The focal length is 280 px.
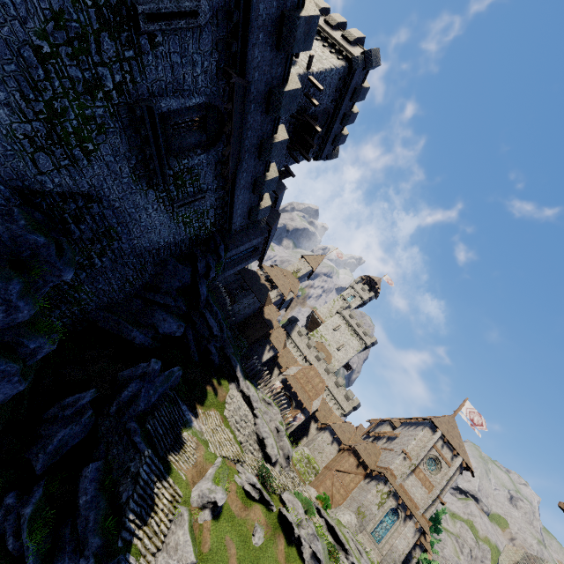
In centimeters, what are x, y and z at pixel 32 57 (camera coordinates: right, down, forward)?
(-758, -680, 855)

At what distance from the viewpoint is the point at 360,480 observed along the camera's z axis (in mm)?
32781

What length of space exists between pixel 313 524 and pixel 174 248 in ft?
77.1

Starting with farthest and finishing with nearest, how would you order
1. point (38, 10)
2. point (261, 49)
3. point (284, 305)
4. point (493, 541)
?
point (493, 541)
point (284, 305)
point (261, 49)
point (38, 10)

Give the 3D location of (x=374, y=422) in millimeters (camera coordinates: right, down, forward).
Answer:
(15308, 23364, 46875)

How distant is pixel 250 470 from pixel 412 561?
23.3m

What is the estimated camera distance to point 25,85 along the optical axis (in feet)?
29.4

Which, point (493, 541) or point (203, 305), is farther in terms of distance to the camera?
point (493, 541)

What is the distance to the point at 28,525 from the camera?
441 inches

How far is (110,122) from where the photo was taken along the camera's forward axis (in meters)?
11.3

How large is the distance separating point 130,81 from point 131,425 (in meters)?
17.1

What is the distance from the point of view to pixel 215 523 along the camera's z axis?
17375 mm

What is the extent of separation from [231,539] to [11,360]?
52.8ft

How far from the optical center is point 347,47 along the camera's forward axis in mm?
25078

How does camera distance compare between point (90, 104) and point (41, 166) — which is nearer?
point (90, 104)

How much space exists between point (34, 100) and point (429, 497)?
1718 inches

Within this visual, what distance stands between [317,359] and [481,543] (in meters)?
67.0

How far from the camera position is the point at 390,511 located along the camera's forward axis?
97.2 feet

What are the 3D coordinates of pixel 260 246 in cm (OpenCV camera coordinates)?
(-229, -379, 2992)

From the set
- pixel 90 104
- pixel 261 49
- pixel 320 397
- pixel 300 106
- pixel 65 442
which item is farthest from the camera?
pixel 320 397

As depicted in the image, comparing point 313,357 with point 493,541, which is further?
point 493,541

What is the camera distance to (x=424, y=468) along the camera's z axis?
105 feet

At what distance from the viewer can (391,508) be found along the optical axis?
29.9 meters
